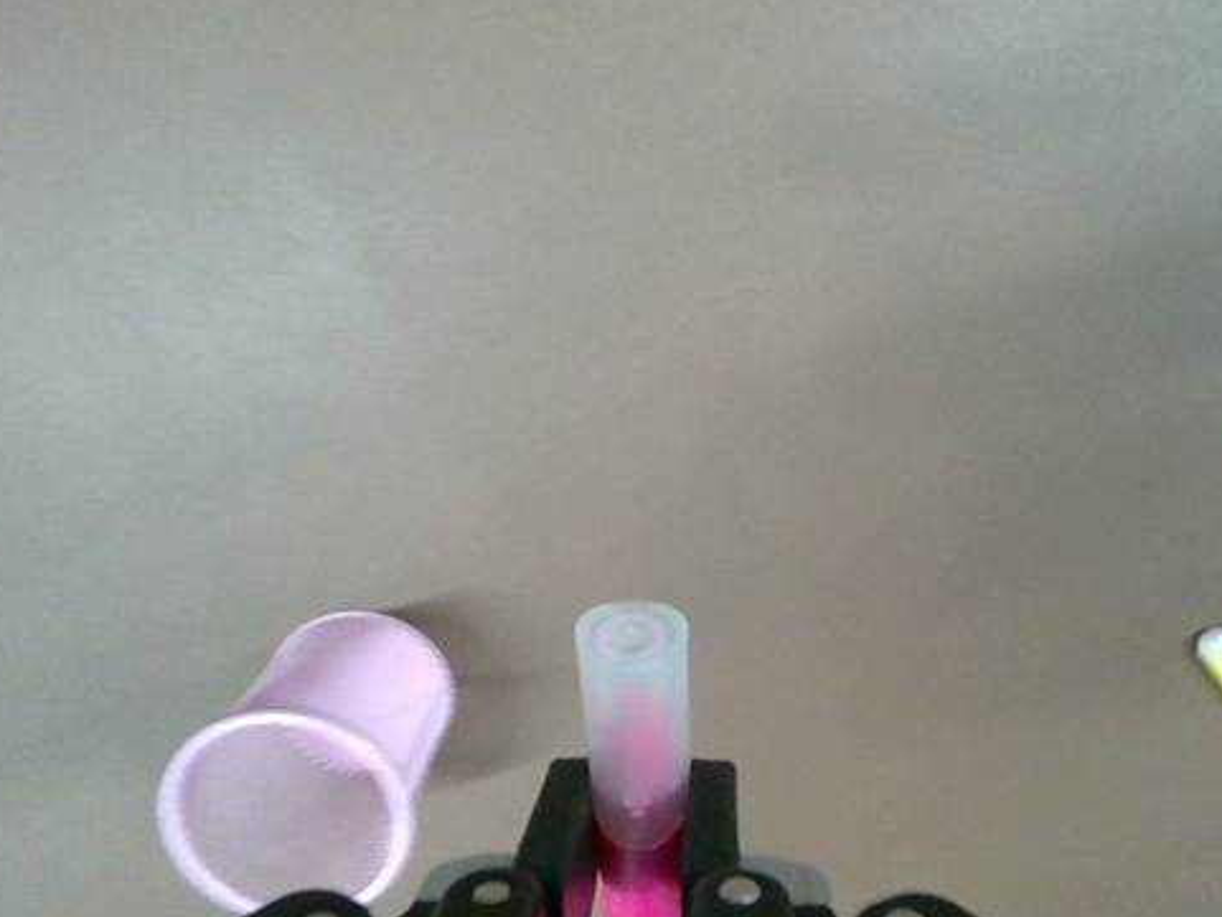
Query: Can I get the width of the pink cup, in centimetres? Leave out the unit.
Result: 8.5
Query: Report the depth value at the pink marker at 628,641. (Unit: centimetres) Leave out the unit.
Result: 14.4
Query: What is the distance between the pink marker at 628,641 and the pink cup at 290,793, measured point to point, in centimetres? Leave out the unit.
Result: 35.1
